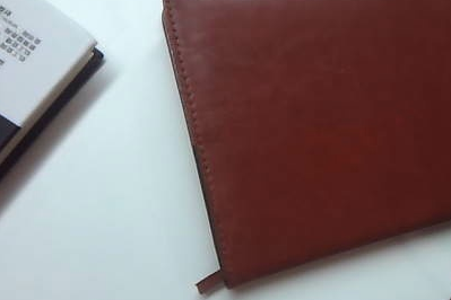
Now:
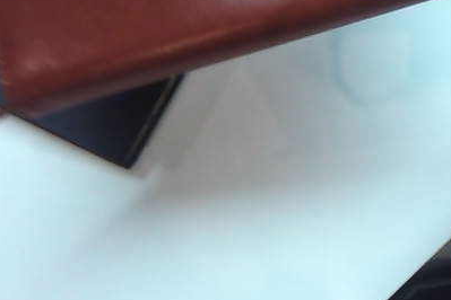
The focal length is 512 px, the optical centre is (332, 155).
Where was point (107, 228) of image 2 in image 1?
out of view
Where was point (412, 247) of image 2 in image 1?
out of view
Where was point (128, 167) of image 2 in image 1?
out of view
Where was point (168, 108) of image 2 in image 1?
out of view
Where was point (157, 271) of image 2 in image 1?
out of view
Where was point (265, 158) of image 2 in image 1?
out of view
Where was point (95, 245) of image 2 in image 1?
out of view
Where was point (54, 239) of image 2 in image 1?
out of view
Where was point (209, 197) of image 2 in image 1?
out of view
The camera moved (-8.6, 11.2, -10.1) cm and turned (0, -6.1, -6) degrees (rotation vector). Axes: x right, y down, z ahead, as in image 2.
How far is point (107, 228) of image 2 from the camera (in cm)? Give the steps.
Same point in image 1: out of view, so can't triangulate
Estimated depth: about 30.6 cm
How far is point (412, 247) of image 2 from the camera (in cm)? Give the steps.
Same point in image 1: out of view, so can't triangulate
Estimated depth: about 34.6 cm
